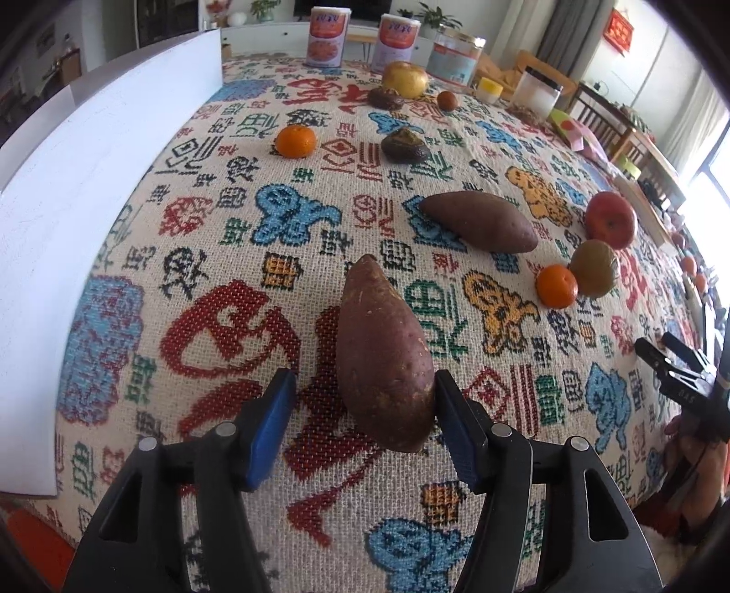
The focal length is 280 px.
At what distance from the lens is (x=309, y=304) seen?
0.146 meters

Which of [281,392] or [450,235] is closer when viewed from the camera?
[281,392]

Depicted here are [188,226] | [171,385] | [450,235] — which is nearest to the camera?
[171,385]

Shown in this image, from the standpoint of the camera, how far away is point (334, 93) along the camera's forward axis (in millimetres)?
289

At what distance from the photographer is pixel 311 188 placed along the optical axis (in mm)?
189

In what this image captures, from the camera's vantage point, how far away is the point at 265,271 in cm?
15.1

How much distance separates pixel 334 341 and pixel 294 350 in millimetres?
21

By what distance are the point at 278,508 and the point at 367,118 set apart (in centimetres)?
33.7

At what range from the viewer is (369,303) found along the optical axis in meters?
0.113

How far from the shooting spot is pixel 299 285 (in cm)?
15.1

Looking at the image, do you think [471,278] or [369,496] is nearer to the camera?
[369,496]

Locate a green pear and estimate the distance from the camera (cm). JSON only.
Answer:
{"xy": [595, 268], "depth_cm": 16.2}

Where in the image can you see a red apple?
(611,220)

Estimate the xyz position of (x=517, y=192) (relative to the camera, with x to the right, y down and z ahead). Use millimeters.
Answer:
(159, -112, 240)

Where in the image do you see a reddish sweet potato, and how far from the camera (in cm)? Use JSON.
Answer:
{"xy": [385, 360], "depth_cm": 9.7}

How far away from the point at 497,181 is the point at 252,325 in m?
0.258

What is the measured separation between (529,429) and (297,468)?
127 millimetres

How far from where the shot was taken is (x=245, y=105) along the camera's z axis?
0.250 meters

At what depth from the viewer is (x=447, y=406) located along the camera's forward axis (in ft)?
0.297

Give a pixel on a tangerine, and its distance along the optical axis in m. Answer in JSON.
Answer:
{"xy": [555, 286], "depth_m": 0.159}

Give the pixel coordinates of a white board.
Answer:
[91,191]

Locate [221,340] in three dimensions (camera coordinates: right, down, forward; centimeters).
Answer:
(-7.0, 1.9, 12.8)

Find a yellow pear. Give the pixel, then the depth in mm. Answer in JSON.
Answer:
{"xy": [404, 80], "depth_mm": 281}
